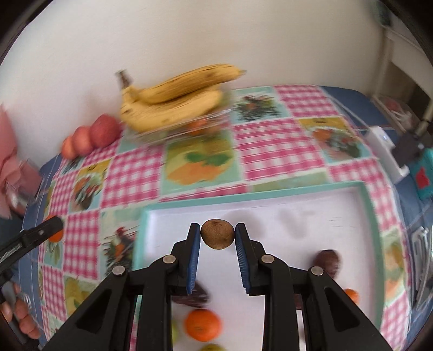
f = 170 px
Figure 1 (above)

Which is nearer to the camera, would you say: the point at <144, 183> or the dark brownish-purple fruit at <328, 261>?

the dark brownish-purple fruit at <328, 261>

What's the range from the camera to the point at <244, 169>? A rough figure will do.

about 0.21 m

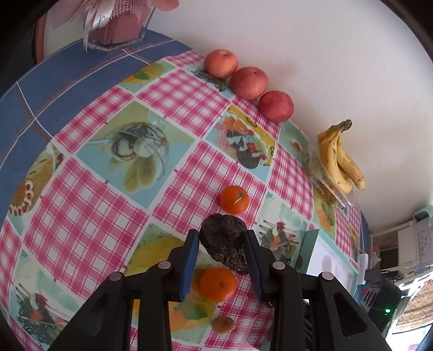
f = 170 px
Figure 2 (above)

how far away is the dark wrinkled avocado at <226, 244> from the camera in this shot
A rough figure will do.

about 0.11 m

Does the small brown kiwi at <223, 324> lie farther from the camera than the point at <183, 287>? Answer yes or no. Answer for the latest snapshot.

yes

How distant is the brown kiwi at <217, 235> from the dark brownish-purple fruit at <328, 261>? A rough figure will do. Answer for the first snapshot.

about 0.12 m

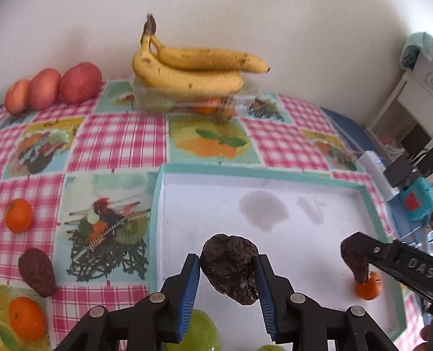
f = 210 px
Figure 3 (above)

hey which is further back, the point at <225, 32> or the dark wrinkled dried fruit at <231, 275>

the point at <225, 32>

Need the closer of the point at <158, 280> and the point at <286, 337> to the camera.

the point at <286, 337>

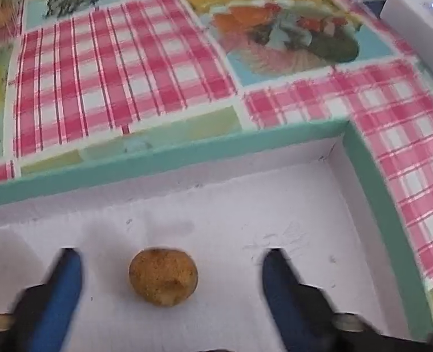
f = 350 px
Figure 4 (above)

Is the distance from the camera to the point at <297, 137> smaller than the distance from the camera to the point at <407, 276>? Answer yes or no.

no

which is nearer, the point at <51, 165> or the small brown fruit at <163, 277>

the small brown fruit at <163, 277>

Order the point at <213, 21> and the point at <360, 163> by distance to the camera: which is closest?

the point at <360, 163>

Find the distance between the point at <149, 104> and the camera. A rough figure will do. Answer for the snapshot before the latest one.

about 0.25 m

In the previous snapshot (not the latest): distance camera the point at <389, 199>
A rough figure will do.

about 0.30 m

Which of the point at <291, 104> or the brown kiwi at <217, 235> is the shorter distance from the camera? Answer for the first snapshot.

the brown kiwi at <217, 235>

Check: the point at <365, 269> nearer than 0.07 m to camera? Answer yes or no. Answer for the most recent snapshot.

no

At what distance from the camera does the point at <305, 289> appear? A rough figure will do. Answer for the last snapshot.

about 0.09 m

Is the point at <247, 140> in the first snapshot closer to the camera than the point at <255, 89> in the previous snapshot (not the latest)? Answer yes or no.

yes

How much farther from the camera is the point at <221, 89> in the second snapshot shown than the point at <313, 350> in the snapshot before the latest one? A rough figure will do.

0.24 m

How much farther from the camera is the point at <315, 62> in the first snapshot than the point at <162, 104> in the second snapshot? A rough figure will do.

0.05 m

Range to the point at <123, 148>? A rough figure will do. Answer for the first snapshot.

about 0.30 m

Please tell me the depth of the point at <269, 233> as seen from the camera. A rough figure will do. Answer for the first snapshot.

about 0.17 m

